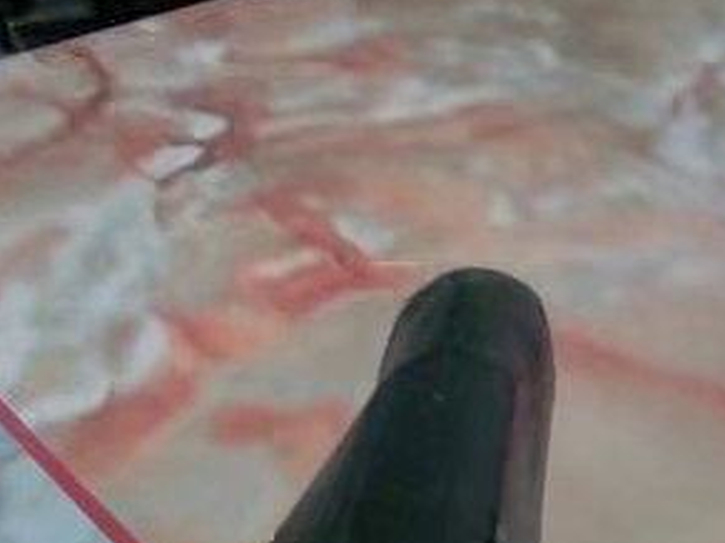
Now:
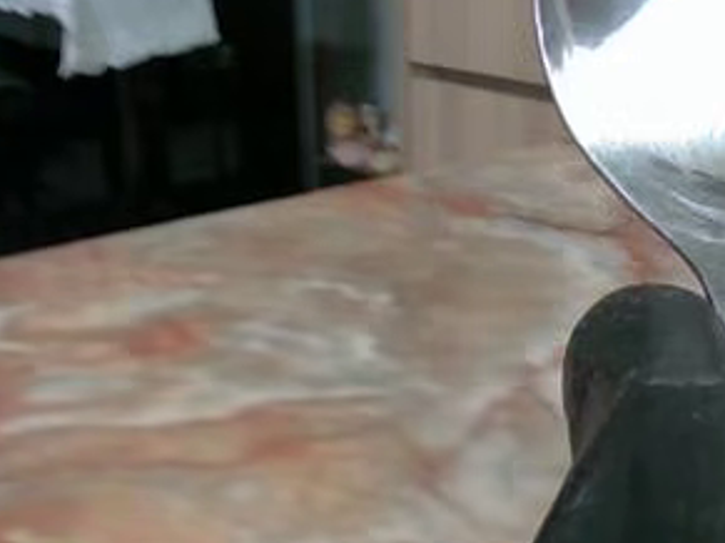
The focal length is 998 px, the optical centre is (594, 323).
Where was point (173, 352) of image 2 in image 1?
[380, 66]
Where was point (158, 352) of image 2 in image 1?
[367, 67]
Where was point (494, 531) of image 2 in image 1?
[710, 183]
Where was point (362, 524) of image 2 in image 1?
[593, 182]
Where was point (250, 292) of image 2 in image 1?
[430, 16]
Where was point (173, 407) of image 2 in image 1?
[397, 106]
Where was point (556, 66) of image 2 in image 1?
moved
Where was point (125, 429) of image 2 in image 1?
[364, 124]
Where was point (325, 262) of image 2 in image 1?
out of view
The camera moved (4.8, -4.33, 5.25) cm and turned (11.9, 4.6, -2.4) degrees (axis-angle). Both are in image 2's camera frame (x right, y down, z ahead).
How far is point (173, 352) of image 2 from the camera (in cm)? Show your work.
Same point in image 1: (380, 66)
Lens distortion: small
With the camera's turn undone = (380, 66) rotated by (-11.9, -4.6, 2.4) degrees = (309, 266)
Disparity in x = 309 − 173 = 136 px
Pixels from centre = 309 − 594 = -285 px
Depth = (focal length × move right − pixels from centre × move ahead) / disparity = (998 × 4.8 − (-285) × 5.25) / 136 = (4790.4 − (-1496.25)) / 136 = 6286.65 / 136 = 46.2 cm
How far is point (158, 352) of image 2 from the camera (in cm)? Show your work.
Same point in image 1: (367, 67)
Lens distortion: small
With the camera's turn undone = (367, 67) rotated by (-11.9, -4.6, 2.4) degrees = (296, 266)
Disparity in x = 296 − 158 = 138 px
Pixels from centre = 296 − 594 = -298 px
Depth = (focal length × move right − pixels from centre × move ahead) / disparity = (998 × 4.8 − (-298) × 5.25) / 138 = (4790.4 − (-1564.5)) / 138 = 6354.9 / 138 = 46.0 cm
